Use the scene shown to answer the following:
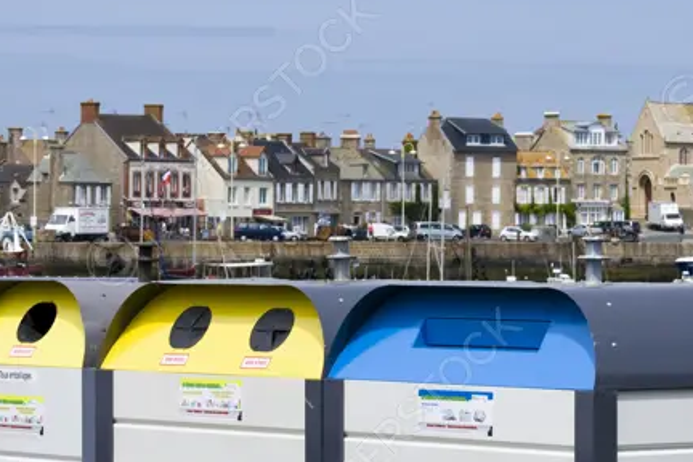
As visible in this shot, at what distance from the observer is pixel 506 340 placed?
411 inches

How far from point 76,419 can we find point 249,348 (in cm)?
120

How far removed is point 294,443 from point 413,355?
0.82 m

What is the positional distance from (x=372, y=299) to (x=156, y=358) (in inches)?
55.2

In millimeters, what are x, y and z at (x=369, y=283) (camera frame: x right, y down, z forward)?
(126, 281, 11189)

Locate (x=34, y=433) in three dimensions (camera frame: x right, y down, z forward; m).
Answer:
(-1.80, 1.17, 11.98)

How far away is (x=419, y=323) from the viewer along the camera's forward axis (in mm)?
10824

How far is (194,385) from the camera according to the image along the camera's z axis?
11.4 meters

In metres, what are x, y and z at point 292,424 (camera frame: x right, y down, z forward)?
(-0.28, 1.02, 10.95)

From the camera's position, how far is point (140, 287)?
11826 mm

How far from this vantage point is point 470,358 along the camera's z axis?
10.5m

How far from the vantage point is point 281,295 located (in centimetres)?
1140

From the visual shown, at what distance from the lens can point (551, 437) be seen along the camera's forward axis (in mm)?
9992

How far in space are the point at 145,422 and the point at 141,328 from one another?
0.59m

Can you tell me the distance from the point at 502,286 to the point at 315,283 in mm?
1469

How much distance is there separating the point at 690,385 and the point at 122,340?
11.4ft

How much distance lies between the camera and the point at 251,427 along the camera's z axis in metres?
11.1

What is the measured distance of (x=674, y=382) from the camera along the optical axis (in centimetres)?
1001
